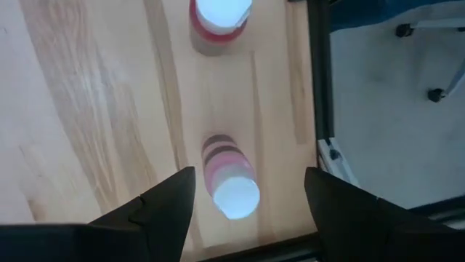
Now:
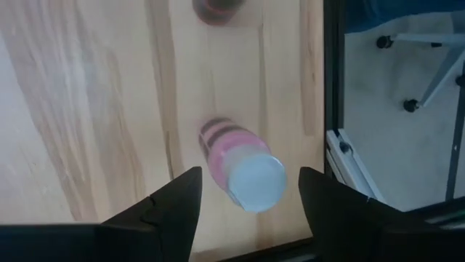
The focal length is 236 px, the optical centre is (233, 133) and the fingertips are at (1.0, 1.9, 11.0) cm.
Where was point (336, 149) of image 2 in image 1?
[326, 156]
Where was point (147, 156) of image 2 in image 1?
[160, 165]
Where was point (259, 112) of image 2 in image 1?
[254, 126]
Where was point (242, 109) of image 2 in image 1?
[238, 125]
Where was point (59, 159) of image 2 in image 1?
[91, 173]
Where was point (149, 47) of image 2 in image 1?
[157, 79]
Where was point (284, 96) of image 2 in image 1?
[276, 110]
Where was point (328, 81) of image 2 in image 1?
[317, 94]
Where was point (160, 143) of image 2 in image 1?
[170, 154]
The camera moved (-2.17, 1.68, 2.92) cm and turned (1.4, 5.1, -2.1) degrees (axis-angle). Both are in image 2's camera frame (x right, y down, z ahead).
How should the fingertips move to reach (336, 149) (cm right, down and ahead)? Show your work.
Same point in image 1: (326, 156)
Lens distortion: small
Corrected for the turn = (326, 156) rotated by (-1.4, -5.1, 2.1) degrees = (302, 164)
Disparity in x = 302 - 336 = -34 px
Pixels from centre = 302 - 233 = 69 px
Depth = (focal length · move right - pixels from centre · move ahead) / disparity = (236 · (-2.17) - 69 · 2.92) / (-34) = (-512.12 - 201.48) / (-34) = -713.6 / (-34) = 21.0 cm
Right of the camera = (x - centre x) · depth / focal length = (336 - 233) · 21.0 / 236 = 9.2 cm
Down from the camera = (y - centre y) · depth / focal length = (149 - 133) · 21.0 / 236 = 1.4 cm
Offset = (right, down, depth) - fingertips = (9.2, 1.4, 21.0) - (1.0, 1.9, 11.0) = (8.2, -0.5, 10.0) cm
Between the fingers? no
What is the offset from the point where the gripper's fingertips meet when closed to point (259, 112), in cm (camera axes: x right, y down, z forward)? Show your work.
Same point in image 1: (254, 126)
Lens distortion: small
Corrected for the turn = (254, 126) rotated by (-1.4, -5.1, 2.1) degrees = (233, 132)
Disparity in x = 233 - 259 = -26 px
Pixels from centre = 233 - 233 = 0 px
Depth = (focal length · move right - pixels from centre · move ahead) / disparity = (236 · (-2.17) - 0 · 2.92) / (-26) = (-512.12 - 0) / (-26) = -512.12 / (-26) = 19.7 cm
Right of the camera = (x - centre x) · depth / focal length = (259 - 233) · 19.7 / 236 = 2.2 cm
Down from the camera = (y - centre y) · depth / focal length = (112 - 133) · 19.7 / 236 = -1.8 cm
Offset = (right, down, depth) - fingertips = (2.2, -1.8, 19.7) - (1.0, 1.9, 11.0) = (1.2, -3.7, 8.7) cm
Between the fingers? no
